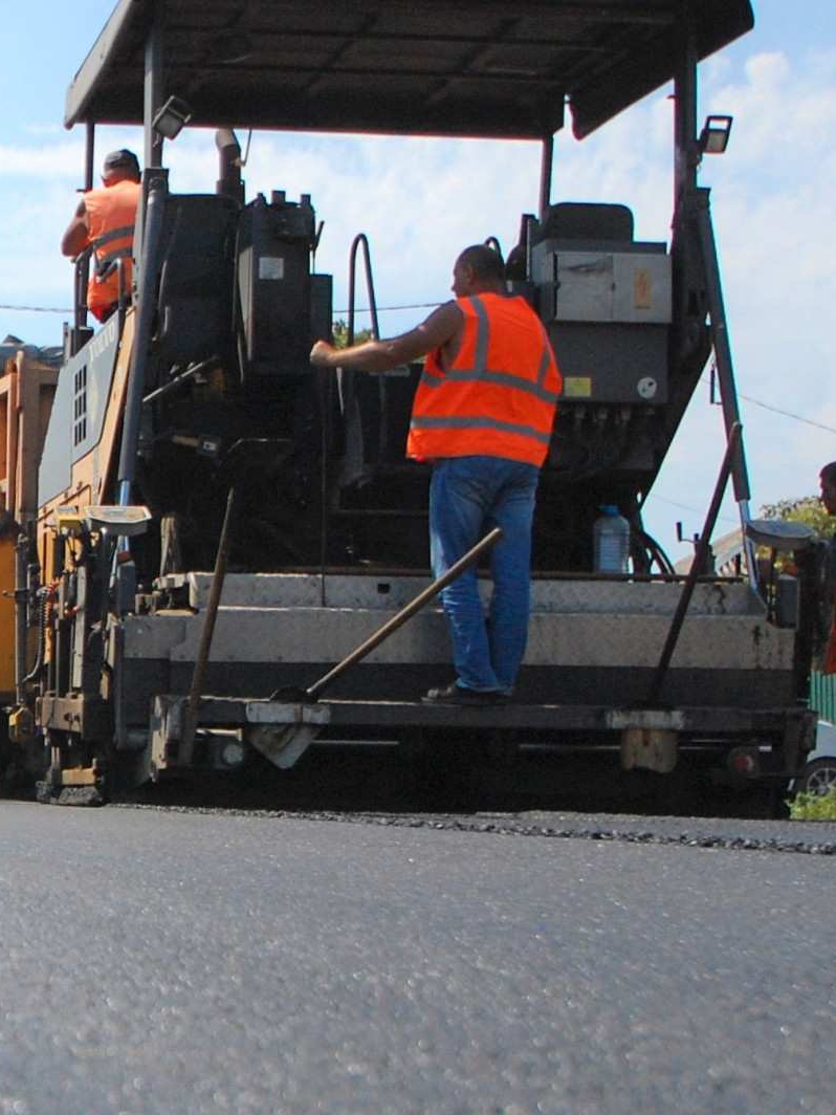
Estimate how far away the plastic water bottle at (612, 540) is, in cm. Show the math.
Opposite edges: (611, 505), (613, 575)
Actual size ≈ 29.2 cm
Size in the image = √((613 − 611)² + (575 − 505)²) = 70 px
Focal length ≈ 2170 px
Depth = focal length × actual size ÷ size in the image = 2170 × 29.2 ÷ 70 = 905.2 cm
